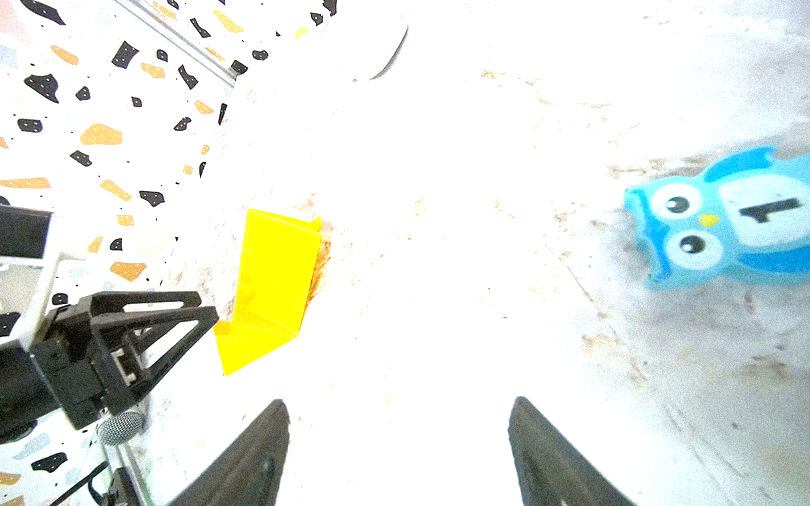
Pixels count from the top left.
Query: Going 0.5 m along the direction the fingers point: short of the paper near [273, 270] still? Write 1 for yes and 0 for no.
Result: 0
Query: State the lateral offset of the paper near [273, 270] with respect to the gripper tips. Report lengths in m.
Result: 0.129 m left.
